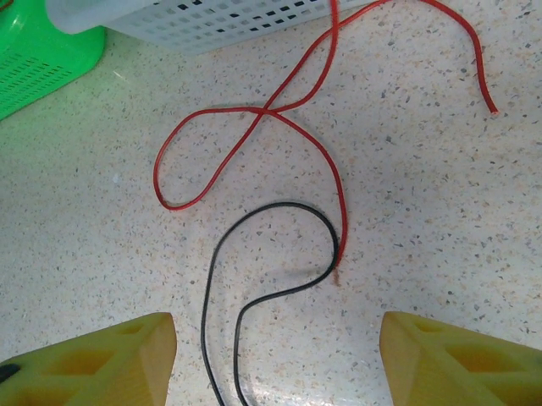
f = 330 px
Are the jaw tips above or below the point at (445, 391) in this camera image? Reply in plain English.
The jaw tips appear above the point at (445, 391) in the camera image.
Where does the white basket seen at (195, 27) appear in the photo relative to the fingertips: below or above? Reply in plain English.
The white basket seen at (195, 27) appears above the fingertips in the photo.
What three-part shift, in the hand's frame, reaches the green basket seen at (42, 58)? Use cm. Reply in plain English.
22.2 cm left, 6.0 cm up and 27.5 cm forward, gripper frame.
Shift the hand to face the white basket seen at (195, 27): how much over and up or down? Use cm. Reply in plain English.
Translate 5.7 cm left and 8.3 cm up.
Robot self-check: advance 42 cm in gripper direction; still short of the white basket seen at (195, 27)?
No
